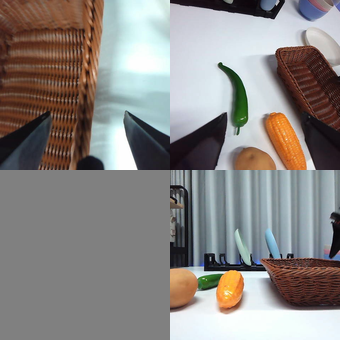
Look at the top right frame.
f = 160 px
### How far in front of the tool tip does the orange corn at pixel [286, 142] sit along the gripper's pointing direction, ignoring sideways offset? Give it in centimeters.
14.4 cm.

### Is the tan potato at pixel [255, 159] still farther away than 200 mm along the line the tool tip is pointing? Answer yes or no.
No.

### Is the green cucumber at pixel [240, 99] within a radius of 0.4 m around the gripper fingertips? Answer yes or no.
Yes.

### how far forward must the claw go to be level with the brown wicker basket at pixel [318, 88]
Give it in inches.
14.2 in along the approach axis.

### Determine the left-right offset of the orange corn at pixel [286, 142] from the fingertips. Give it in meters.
About 0.043 m right.

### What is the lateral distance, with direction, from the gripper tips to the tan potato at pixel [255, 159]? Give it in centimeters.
Estimate: 1.5 cm left.

